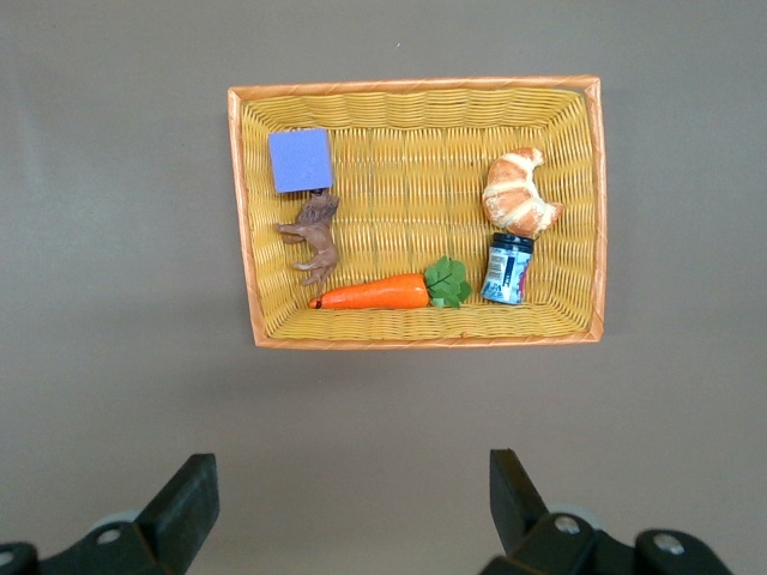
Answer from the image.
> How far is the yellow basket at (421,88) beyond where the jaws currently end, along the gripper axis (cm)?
~33.9 cm
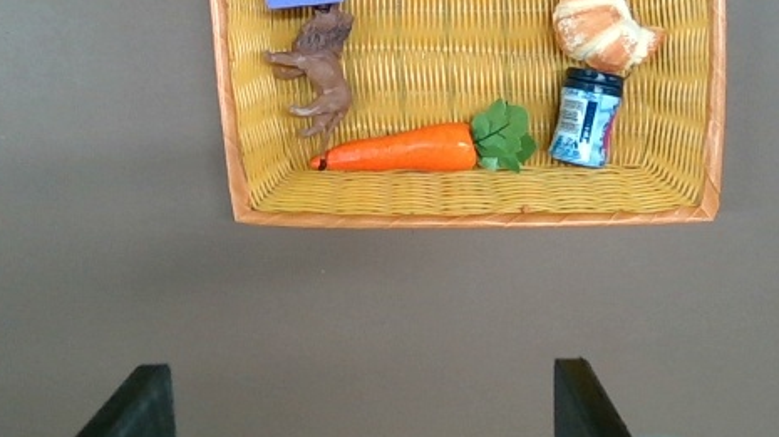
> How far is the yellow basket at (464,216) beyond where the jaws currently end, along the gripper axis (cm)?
~35.5 cm
